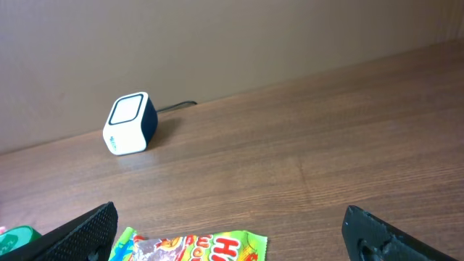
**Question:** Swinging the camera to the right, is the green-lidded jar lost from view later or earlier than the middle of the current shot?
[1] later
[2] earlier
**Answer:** [2]

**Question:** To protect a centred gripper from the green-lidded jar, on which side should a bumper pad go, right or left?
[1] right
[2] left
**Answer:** [2]

